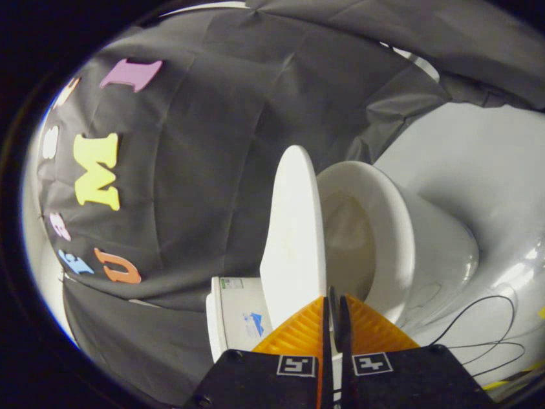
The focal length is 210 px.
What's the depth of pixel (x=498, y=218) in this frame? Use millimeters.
Depth: 292 mm.
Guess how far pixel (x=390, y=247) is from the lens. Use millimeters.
Depth: 198 mm.
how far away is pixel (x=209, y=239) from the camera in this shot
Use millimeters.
1078 mm.
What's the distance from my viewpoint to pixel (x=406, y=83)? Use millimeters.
It's roughly 590 mm from the lens.
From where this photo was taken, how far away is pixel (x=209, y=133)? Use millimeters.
It's 816 mm away.
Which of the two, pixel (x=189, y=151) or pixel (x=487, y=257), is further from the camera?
Pixel (x=189, y=151) is the farther one.
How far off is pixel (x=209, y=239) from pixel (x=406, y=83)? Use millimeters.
Approximately 1270 mm.
